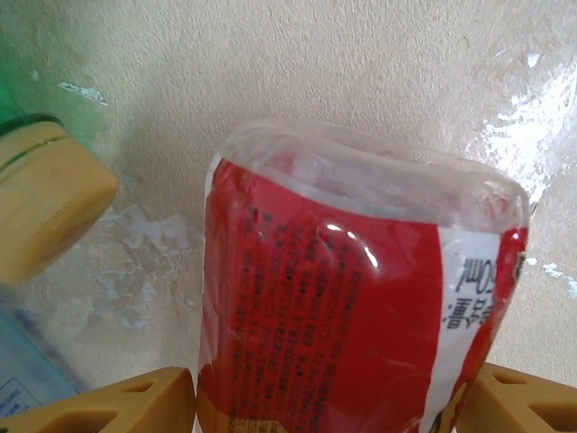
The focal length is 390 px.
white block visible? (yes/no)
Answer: No
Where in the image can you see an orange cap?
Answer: (45, 210)
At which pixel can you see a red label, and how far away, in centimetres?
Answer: (350, 320), 6.3 cm
